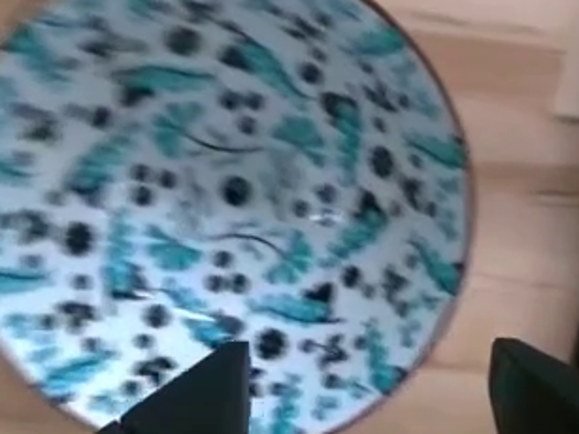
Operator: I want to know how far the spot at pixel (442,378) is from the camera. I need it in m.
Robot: 0.207
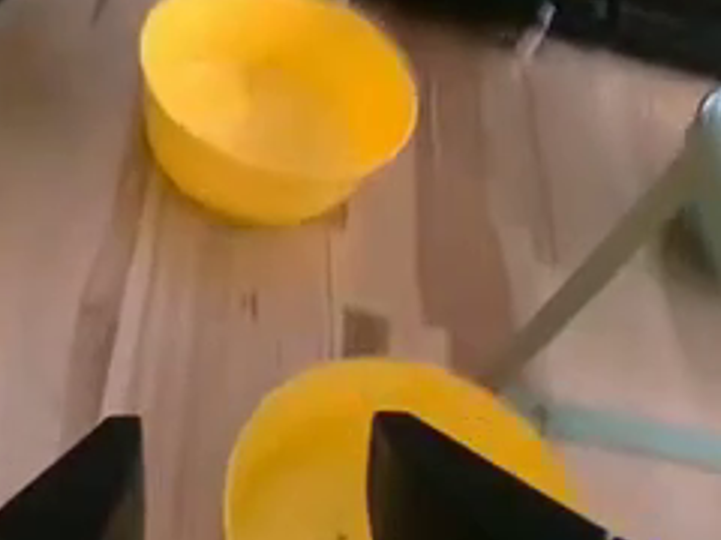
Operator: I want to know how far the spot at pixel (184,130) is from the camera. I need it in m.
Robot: 0.375
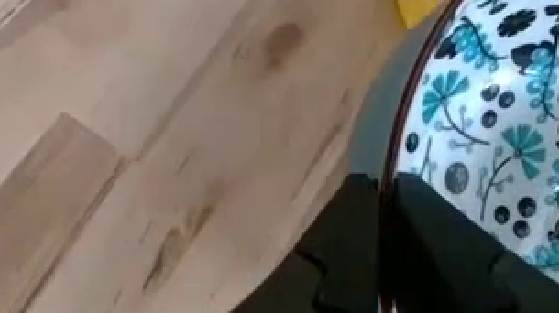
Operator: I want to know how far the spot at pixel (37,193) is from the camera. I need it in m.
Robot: 0.286
